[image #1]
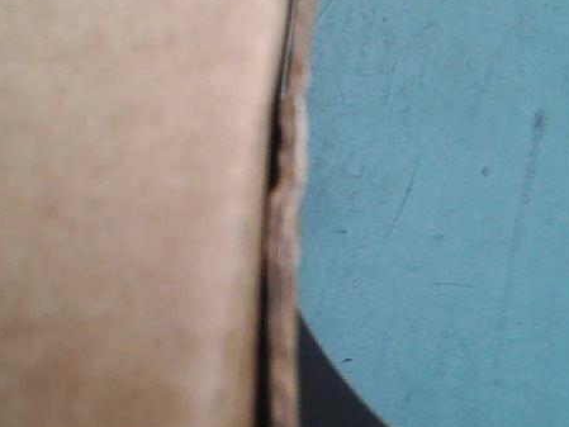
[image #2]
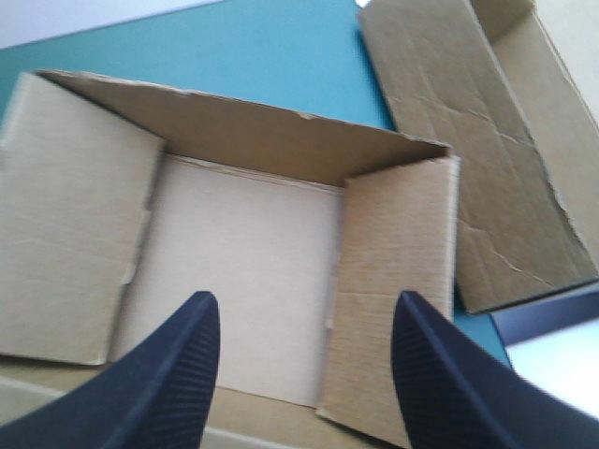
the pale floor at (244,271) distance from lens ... 376 millimetres
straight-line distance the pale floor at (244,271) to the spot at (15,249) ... 162 millimetres
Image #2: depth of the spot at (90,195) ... 316 millimetres
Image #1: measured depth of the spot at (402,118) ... 298 millimetres
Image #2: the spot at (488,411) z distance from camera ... 69 millimetres
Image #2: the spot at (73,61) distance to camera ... 418 millimetres
